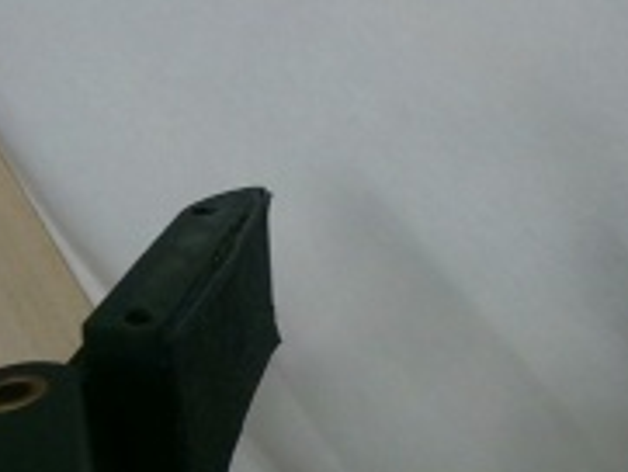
Please determine how far apart the point at (314,206) and the point at (452,95) are. Answer in mm. Leave out the unit.
34

What distance is the point at (237,29) from the camera at in mm? Leave out the unit.
157

Who's closer to the camera, the point at (261,29) or the point at (508,459)?
point at (508,459)

i need the depth for the point at (452,95)
Answer in mm. Leave out the unit.
142

Need depth of the point at (615,71) from the camera. Answer in mm. Leave out the unit.
138

Range to the point at (314,206) in mm? Leave out the unit.
138

